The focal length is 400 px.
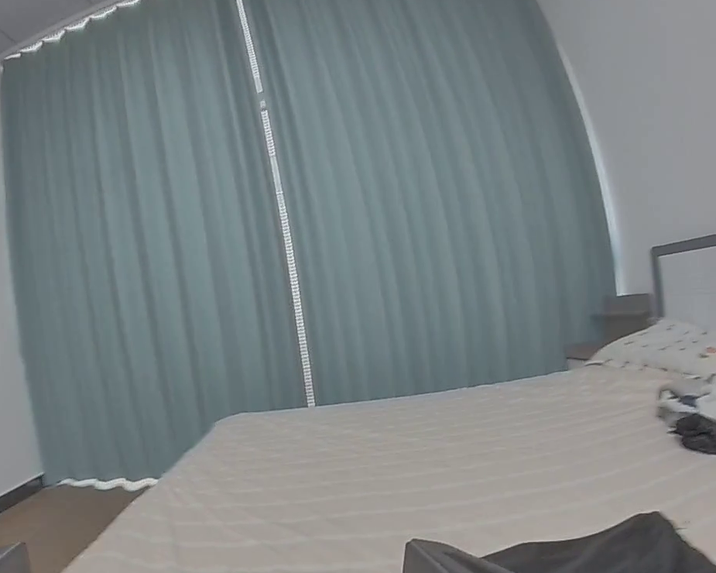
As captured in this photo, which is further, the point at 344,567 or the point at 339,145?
the point at 339,145

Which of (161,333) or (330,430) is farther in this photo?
(161,333)

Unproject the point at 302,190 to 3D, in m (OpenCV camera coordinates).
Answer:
(-0.256, -0.469, 1.979)

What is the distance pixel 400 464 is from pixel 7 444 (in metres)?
2.048

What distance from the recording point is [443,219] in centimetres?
204.2

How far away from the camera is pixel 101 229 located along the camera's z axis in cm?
186.6

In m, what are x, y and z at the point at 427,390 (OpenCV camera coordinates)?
(0.351, 0.491, 1.974)

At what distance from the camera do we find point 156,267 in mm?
1878

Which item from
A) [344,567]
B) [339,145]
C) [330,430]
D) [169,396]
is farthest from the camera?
[339,145]

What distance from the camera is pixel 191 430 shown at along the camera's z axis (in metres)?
1.831

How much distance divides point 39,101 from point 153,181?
3.457 ft

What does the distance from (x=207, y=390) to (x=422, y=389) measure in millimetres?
1067

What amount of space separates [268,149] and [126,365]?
1350mm

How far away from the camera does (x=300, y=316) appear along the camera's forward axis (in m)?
1.935

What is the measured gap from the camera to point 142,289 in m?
1.861

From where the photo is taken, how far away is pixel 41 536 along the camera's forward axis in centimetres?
111.4

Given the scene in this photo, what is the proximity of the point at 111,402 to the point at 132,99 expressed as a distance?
172.1 centimetres

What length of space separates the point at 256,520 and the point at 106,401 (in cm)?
164.7

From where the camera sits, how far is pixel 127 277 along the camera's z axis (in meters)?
1.859

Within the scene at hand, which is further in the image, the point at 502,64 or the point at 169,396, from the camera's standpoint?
the point at 502,64

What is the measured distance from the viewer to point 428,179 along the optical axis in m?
2.048

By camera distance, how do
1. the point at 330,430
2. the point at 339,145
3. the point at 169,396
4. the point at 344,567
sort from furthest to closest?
the point at 339,145 → the point at 169,396 → the point at 330,430 → the point at 344,567

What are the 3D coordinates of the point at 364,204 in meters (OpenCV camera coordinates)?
(0.041, -0.392, 2.007)
